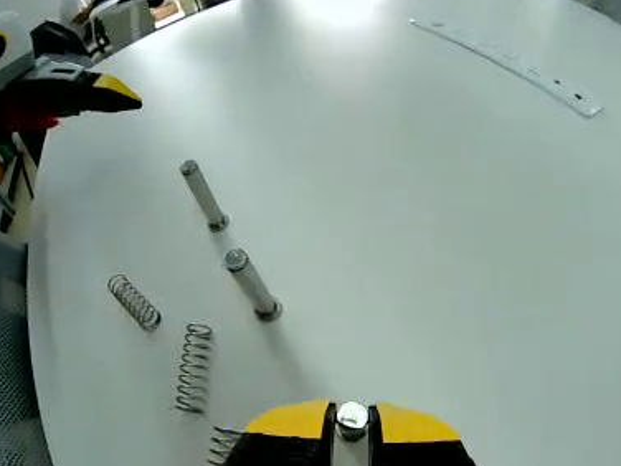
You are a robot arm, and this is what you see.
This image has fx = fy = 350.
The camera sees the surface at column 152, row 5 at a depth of 232 cm.
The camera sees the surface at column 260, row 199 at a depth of 26 cm.
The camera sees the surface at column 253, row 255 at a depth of 23 cm.
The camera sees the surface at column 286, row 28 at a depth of 47 cm.
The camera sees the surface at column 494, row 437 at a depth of 14 cm.
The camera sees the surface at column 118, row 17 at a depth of 151 cm.
